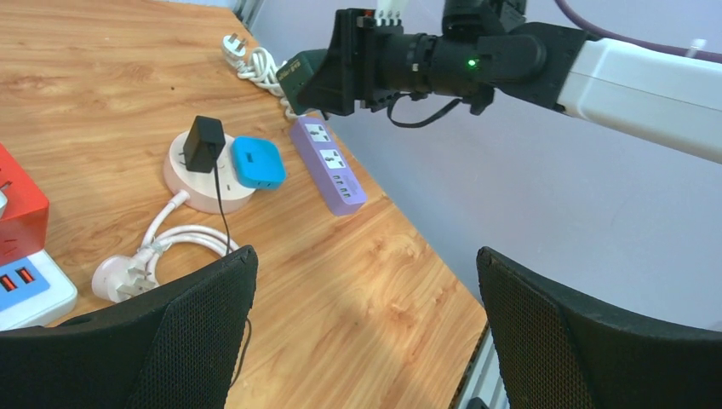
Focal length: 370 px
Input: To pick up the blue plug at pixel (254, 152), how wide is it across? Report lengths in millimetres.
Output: Approx. 57mm
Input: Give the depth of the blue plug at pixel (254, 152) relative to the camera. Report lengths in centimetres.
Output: Approx. 42.9cm
